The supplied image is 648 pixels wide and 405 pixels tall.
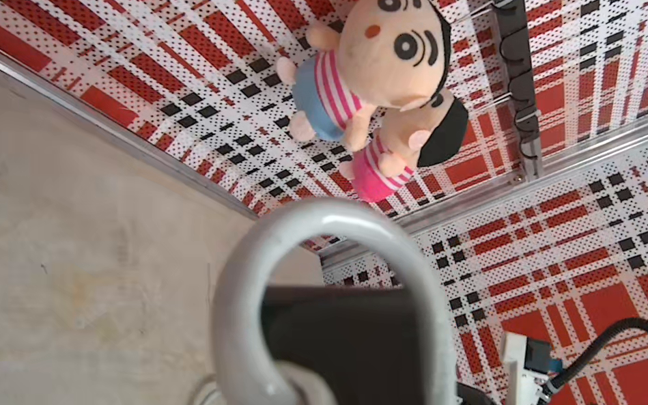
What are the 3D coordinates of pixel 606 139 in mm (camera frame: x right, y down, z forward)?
(520, -109, 822)

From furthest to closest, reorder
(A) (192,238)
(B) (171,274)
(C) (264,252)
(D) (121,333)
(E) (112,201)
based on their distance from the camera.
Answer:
(A) (192,238)
(B) (171,274)
(E) (112,201)
(D) (121,333)
(C) (264,252)

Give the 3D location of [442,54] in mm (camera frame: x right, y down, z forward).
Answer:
(113, -130, 426)

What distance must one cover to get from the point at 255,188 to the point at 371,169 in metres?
0.269

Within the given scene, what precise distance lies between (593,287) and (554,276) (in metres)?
0.064

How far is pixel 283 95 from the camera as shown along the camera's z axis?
612mm

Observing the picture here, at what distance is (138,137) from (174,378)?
0.276 metres

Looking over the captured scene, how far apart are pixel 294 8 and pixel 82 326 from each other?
35.6cm

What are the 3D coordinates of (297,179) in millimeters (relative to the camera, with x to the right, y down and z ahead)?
(-44, -37, 797)

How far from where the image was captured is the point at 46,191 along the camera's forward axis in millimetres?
435

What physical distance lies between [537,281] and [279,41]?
0.618 meters

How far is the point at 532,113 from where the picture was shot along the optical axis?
0.648 meters

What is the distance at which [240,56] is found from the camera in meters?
0.539

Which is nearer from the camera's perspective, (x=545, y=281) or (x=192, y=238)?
(x=192, y=238)

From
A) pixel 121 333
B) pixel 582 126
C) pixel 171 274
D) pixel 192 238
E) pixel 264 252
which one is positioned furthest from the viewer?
pixel 582 126

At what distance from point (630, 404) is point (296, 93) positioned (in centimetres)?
69.1

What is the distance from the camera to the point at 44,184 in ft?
1.431

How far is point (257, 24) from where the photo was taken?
0.502m

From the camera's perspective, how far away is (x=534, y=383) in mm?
467

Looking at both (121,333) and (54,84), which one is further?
(54,84)

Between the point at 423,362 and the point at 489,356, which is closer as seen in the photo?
the point at 423,362

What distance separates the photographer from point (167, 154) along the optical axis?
0.630 m

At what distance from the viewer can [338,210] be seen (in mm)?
83
